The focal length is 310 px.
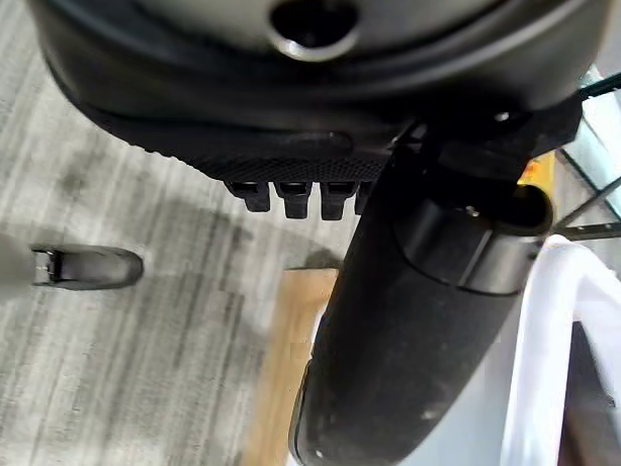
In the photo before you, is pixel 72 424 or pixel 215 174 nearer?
pixel 215 174

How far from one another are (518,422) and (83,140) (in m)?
0.625

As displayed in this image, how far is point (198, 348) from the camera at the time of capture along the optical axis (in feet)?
1.741

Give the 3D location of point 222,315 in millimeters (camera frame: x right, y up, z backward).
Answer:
(-158, -149, -551)

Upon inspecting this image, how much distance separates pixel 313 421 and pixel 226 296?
20.09 inches

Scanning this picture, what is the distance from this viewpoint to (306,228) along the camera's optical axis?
0.649m

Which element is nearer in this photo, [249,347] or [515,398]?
[515,398]

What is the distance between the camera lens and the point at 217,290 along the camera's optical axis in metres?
0.553

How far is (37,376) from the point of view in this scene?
0.441 m

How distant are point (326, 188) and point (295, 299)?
1.446ft

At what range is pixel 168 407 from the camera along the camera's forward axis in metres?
0.505

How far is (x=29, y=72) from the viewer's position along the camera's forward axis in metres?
0.468

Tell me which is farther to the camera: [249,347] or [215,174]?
[249,347]

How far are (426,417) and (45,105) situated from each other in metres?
0.629

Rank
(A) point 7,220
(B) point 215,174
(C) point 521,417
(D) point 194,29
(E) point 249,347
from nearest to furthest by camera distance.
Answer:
(D) point 194,29, (B) point 215,174, (C) point 521,417, (A) point 7,220, (E) point 249,347

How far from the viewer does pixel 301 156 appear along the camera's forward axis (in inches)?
2.61

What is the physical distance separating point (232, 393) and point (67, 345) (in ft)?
0.869

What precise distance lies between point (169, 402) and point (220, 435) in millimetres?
109

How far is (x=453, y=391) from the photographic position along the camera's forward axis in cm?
6.3

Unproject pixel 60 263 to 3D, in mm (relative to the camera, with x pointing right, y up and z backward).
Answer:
(-344, -42, -433)

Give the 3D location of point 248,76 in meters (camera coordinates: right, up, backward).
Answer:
(-0.010, 0.024, -0.049)

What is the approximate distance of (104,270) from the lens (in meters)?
0.462

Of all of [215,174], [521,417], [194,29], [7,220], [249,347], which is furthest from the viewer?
[249,347]
